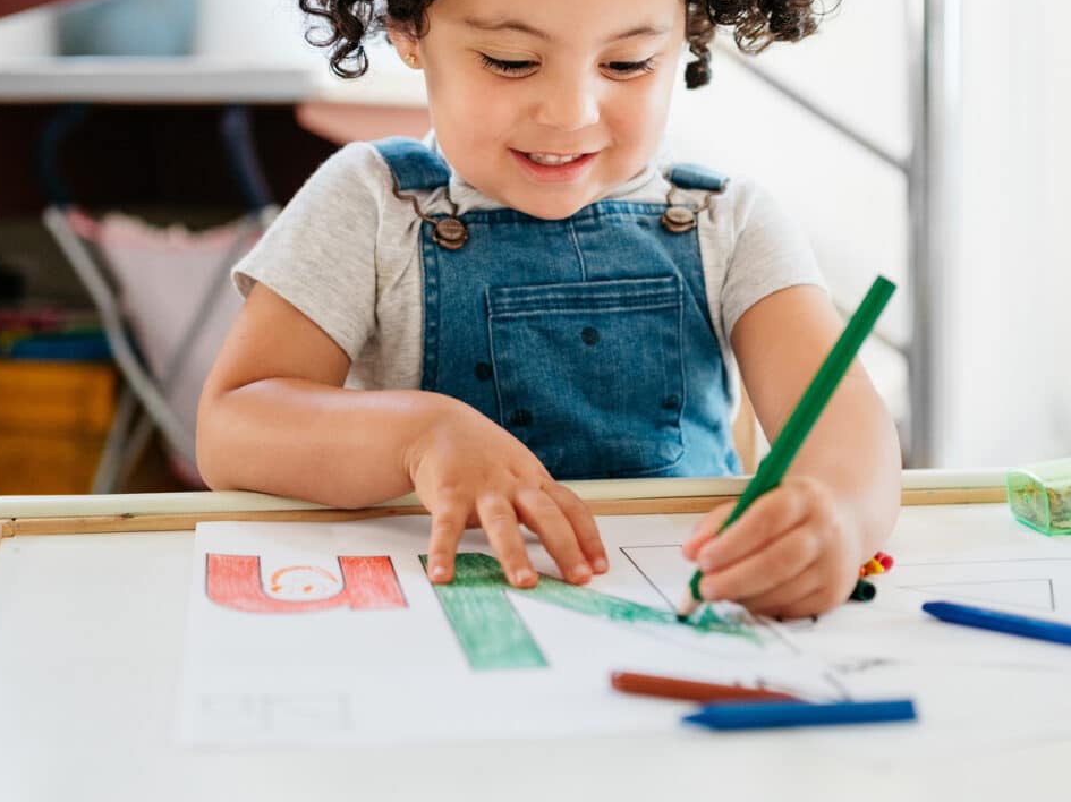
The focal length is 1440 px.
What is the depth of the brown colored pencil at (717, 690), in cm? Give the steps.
Opposite edges: (609, 678), (799, 699)
Physical size across the line of sight ~ 5.6 cm
Size in pixels = sqrt((799 - 609)**2 + (699 - 678)**2) = 191 px
Depth = focal length * physical size / size in pixels = 1440 * 5.6 / 191 = 42.2 cm
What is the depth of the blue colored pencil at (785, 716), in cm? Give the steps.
Opposite edges: (683, 719), (916, 709)
Physical size across the line of sight ~ 6.4 cm
Size in pixels = sqrt((916 - 683)**2 + (719 - 709)**2) = 233 px
Depth = focal length * physical size / size in pixels = 1440 * 6.4 / 233 = 39.6 cm
